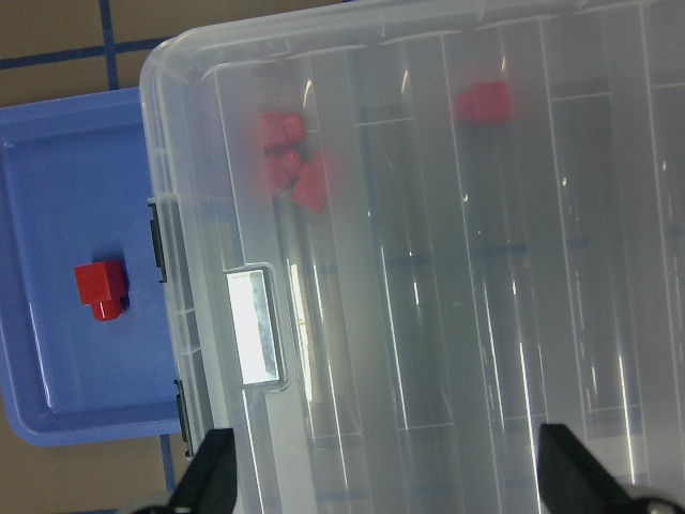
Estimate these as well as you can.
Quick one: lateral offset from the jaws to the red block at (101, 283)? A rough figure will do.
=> Left: 0.25 m
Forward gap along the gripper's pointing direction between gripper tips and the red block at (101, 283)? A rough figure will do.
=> 0.31 m
